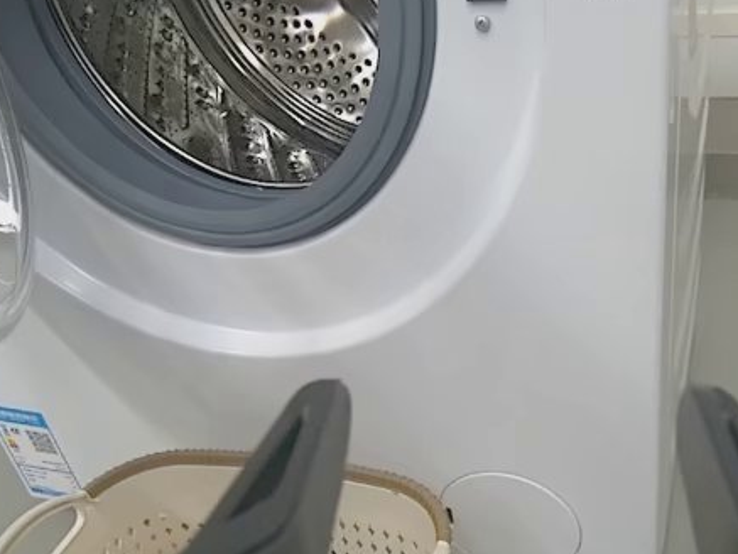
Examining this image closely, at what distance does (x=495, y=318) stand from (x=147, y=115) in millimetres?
306

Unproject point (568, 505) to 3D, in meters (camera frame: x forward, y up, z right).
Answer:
(0.553, -0.153, 0.132)

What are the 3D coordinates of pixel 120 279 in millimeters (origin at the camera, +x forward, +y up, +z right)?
(625, -1, -176)

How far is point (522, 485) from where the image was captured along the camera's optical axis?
56.0cm

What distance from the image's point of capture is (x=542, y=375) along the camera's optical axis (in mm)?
504

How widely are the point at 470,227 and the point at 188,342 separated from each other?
237 mm

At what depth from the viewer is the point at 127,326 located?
625mm

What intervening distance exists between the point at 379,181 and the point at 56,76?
0.245 meters

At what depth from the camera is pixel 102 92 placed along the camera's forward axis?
61.2 cm

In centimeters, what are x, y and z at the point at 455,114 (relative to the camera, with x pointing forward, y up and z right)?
(45.4, 9.0, 4.6)

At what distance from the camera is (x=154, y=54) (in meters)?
0.647

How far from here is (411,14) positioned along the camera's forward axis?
433mm

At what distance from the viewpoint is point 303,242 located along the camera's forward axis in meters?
0.552

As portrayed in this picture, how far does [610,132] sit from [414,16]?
11.8 centimetres

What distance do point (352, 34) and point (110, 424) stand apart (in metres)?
0.406

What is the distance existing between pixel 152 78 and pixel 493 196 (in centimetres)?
31.0

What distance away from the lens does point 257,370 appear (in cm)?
60.2

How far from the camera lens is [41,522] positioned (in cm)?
63.4
